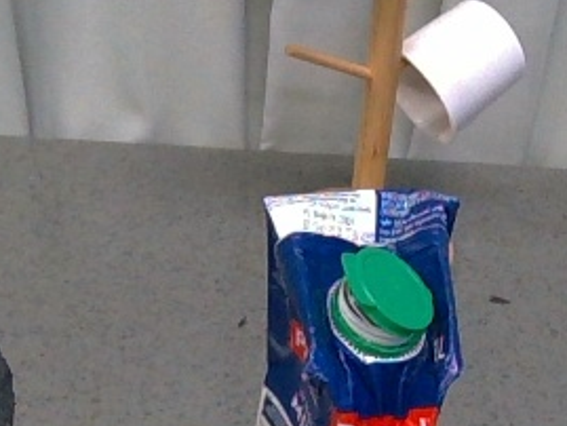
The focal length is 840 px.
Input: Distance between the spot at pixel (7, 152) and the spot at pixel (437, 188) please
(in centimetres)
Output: 35.2
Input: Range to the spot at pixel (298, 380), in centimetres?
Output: 29.3
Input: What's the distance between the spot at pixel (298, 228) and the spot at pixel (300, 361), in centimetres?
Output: 4.4
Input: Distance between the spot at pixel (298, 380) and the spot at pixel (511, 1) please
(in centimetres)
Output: 43.8
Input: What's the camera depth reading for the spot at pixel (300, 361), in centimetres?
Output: 27.6
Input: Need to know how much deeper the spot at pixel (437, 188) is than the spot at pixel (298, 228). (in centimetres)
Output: 40.9
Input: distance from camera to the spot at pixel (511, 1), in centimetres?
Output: 63.5
